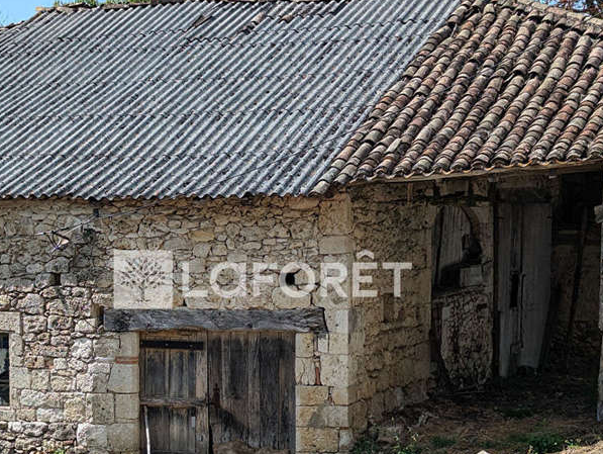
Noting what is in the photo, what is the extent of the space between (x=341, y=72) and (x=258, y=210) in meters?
2.59

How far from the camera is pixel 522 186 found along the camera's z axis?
39.6 feet

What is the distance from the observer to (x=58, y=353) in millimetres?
11357

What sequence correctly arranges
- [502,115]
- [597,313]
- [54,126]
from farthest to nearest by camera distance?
[597,313] → [54,126] → [502,115]

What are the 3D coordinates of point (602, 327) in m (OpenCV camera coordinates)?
(2.96, 0.99, 10.49)

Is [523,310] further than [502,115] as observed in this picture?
Yes

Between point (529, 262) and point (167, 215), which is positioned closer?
point (167, 215)

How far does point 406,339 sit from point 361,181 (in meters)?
2.55

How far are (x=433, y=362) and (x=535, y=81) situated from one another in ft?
11.7

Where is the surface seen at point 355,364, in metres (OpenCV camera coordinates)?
(0.54, 1.39, 10.67)

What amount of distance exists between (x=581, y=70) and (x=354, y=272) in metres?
3.27

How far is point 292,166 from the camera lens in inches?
420

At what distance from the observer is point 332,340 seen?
10.6 metres

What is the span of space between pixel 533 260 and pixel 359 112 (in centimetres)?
479

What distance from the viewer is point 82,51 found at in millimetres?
14819

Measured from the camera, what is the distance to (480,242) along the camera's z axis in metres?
13.8

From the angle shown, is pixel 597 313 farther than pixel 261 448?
Yes

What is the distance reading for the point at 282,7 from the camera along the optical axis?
14895mm

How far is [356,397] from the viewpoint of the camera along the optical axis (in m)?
10.7

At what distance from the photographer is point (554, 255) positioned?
1564 centimetres

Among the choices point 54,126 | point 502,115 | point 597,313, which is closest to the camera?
point 502,115

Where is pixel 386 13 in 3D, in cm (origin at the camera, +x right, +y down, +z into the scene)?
(109, -275, 1387)

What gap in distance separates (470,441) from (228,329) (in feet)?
8.96
